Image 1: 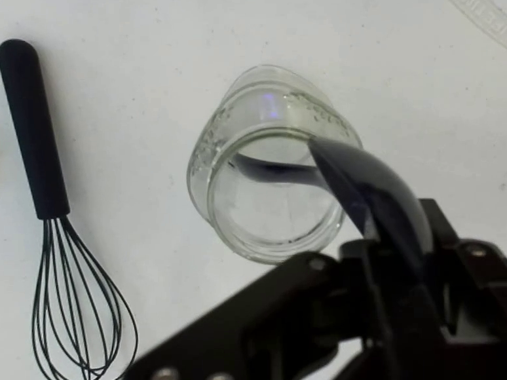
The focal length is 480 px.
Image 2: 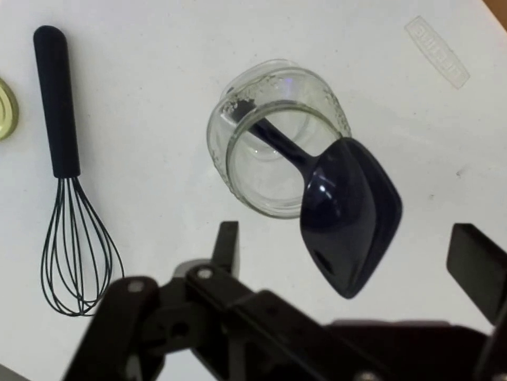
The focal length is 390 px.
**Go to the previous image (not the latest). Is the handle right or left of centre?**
left

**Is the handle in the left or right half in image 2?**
left

